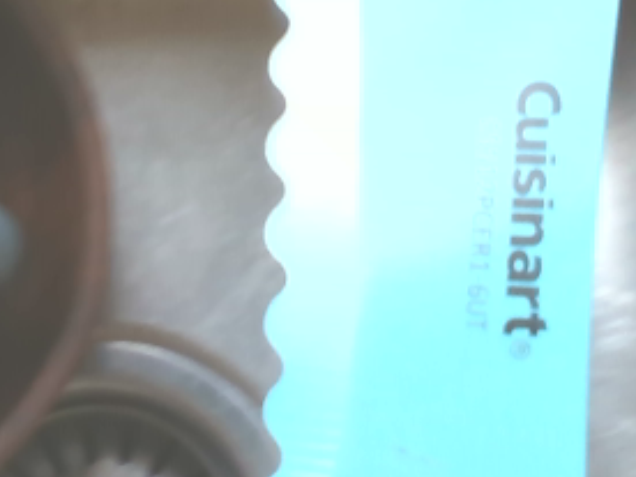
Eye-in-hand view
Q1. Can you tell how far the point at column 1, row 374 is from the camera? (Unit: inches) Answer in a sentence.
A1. The estimated depth of the point at column 1, row 374 from the camera is 13.7 in.

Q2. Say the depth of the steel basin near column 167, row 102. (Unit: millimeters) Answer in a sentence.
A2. The camera is separated from the steel basin near column 167, row 102 by 398 mm.

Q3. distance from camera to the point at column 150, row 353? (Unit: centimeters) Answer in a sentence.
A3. Measured from the camera, the point at column 150, row 353 is 38.0 cm away.

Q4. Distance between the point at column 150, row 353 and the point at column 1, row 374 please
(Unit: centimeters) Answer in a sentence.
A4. The point at column 1, row 374 lies at a distance from the point at column 150, row 353 of about 4.7 cm.

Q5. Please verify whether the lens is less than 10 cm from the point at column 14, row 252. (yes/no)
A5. no

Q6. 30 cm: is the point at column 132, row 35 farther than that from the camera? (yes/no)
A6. yes

